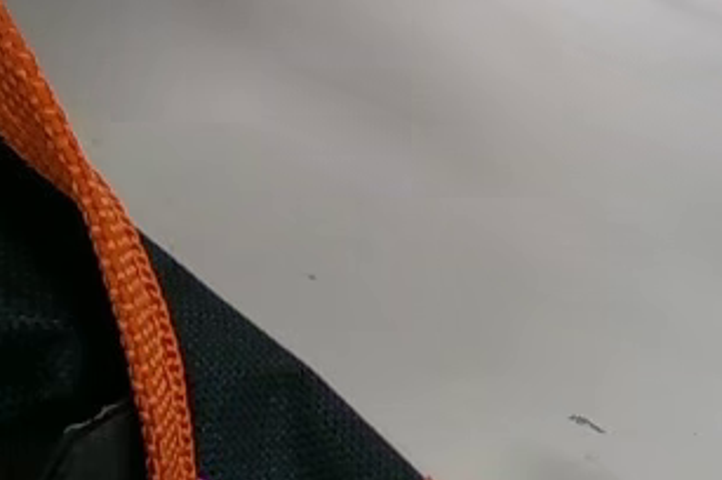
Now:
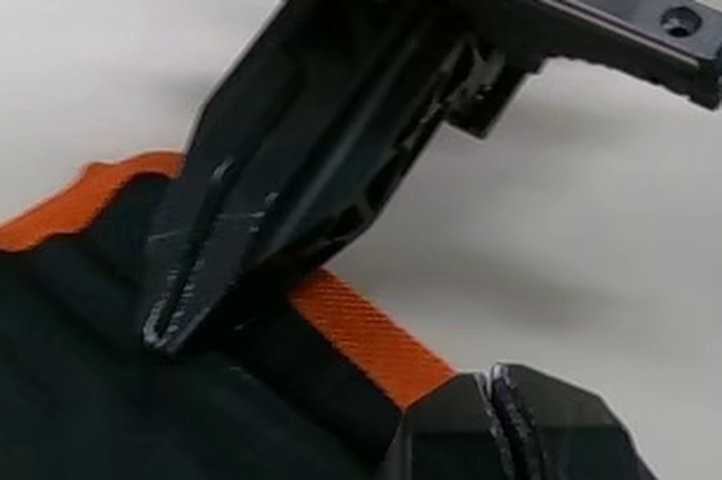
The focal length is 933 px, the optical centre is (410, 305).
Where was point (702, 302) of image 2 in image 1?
[534, 221]
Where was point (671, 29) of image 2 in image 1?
moved
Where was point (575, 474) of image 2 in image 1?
on the gripper
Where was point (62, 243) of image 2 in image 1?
out of view
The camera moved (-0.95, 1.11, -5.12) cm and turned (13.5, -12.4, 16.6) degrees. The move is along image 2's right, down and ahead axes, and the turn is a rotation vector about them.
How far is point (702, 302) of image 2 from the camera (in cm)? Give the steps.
Match in image 1: (534, 221)
Lens distortion: small
With the camera's turn undone = (534, 221) rotated by (-13.5, 12.4, -16.6) degrees = (749, 377)
Parallax in y = 377 - 302 = 75 px
Pixels from centre = 377 - 305 = 72 px
Depth = (focal length * move down - pixels from centre * move ahead) / parallax = (933 * 1.11 - 72 * (-5.12)) / 75 = (1035.63 - (-368.64)) / 75 = 1404.27 / 75 = 18.7 cm
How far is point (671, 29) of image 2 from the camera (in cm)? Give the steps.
Match in image 1: it moved, so can't triangulate
Estimated depth: about 15.0 cm
